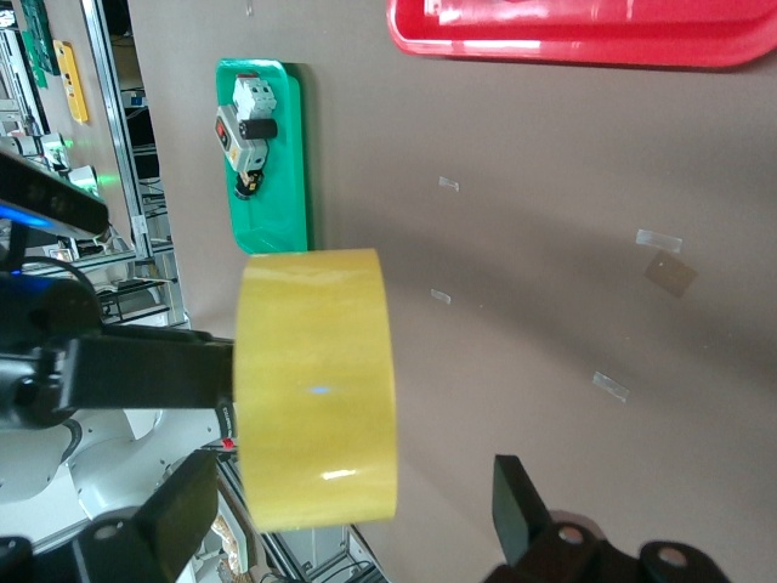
Input: How far is it from the fingertips to the red tray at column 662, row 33? No need to be exact.
Output: I estimate 31 cm.
